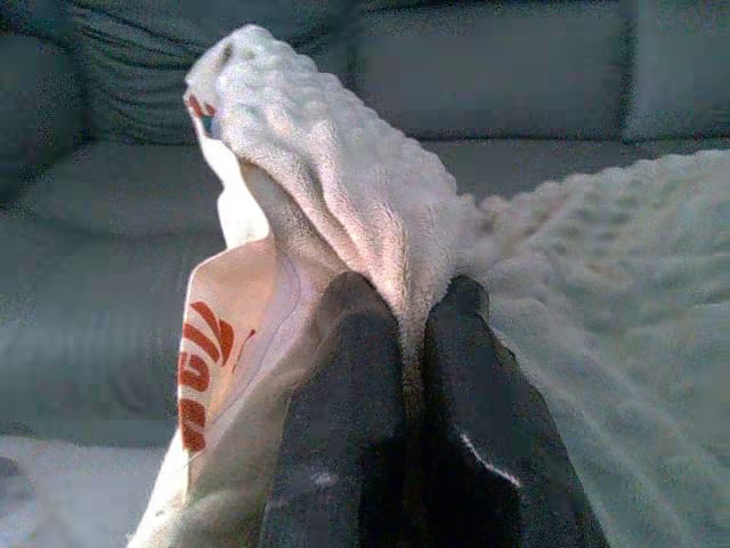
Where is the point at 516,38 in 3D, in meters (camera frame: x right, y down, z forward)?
(0.290, -0.465, 0.911)

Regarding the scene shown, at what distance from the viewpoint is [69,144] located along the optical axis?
88.2 centimetres

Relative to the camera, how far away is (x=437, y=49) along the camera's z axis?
91.1 cm

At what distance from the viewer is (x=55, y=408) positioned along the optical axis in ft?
1.856

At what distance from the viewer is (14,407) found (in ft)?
1.827

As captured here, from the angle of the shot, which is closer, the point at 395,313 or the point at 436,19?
the point at 395,313

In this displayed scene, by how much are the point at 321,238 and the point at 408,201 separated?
0.023 meters

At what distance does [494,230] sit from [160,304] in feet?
1.658

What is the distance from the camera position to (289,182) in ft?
0.379

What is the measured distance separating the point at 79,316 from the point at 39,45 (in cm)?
66.7

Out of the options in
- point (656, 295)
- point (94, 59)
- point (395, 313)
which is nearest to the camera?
point (395, 313)

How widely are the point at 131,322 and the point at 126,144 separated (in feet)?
1.634

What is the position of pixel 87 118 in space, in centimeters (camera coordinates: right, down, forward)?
(-55.5, -30.6, 90.5)

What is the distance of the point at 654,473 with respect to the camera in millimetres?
87

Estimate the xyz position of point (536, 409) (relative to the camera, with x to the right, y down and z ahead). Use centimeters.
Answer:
(2.3, 1.9, 6.4)

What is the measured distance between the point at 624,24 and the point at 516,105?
10.62 inches

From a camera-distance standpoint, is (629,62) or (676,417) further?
(629,62)

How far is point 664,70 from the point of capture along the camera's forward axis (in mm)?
923

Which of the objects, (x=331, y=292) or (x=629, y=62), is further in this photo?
(x=629, y=62)

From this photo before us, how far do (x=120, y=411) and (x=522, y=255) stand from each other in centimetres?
60.9

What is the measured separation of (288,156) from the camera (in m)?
0.120

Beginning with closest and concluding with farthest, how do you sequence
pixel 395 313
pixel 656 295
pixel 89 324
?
pixel 395 313 < pixel 656 295 < pixel 89 324

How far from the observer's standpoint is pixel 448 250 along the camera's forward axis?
0.323 feet
